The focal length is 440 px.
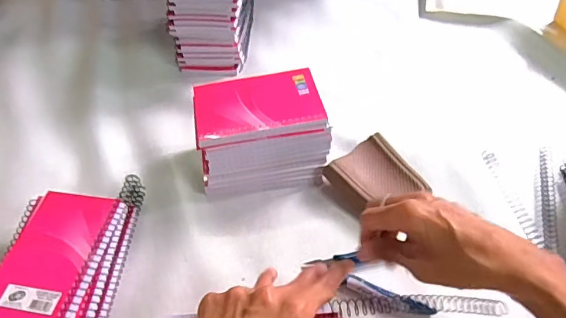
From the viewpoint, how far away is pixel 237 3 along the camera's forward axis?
0.544m

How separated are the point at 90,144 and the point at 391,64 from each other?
410 mm

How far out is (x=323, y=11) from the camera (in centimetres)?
70.4

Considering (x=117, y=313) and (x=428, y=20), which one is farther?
(x=428, y=20)

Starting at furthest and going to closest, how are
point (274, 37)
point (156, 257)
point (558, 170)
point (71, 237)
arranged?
point (274, 37) > point (558, 170) > point (156, 257) > point (71, 237)

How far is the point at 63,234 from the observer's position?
40.5 centimetres

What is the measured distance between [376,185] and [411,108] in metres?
0.140

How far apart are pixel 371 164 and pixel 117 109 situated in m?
0.337

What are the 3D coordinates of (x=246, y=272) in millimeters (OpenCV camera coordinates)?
(-36, 110, 435)

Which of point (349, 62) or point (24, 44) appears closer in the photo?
point (349, 62)

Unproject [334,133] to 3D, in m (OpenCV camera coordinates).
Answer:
(0.061, -0.031, 0.535)

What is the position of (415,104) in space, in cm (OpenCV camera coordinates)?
(16.6, -6.9, 56.1)

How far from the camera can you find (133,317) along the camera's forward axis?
1.343 ft

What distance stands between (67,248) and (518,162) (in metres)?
0.472

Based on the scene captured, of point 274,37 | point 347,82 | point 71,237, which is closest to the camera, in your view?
point 71,237

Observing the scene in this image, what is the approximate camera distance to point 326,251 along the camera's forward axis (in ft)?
1.458

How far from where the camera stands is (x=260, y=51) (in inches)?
25.28

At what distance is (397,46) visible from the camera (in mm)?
645

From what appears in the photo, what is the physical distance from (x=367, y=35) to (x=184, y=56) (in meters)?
0.273

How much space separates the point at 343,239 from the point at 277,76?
18.7 cm

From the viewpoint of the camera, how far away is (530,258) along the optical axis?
11.63 inches

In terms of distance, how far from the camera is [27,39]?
0.690 m

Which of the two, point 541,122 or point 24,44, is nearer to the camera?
point 541,122
